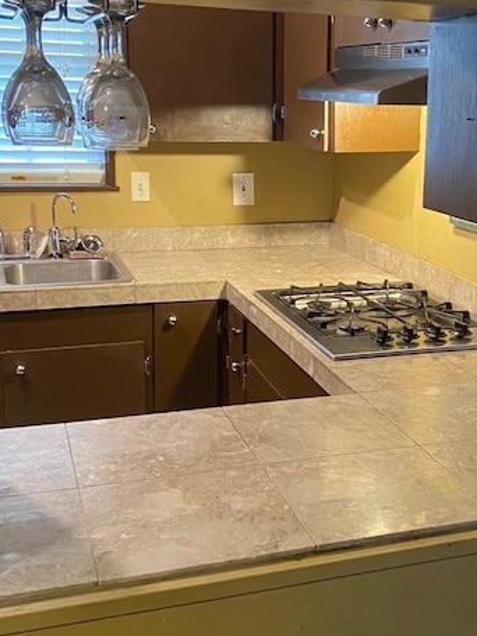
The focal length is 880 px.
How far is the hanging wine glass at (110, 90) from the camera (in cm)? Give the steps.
Edge pixels: (106, 10), (127, 151)
Real span ≈ 22.4 cm
Apparent span = √((127 − 106)² + (151 − 10)²) = 143 px
Distance from the camera = focal length × real span ÷ apparent span = 880 × 22.4 ÷ 143 = 137.8 cm
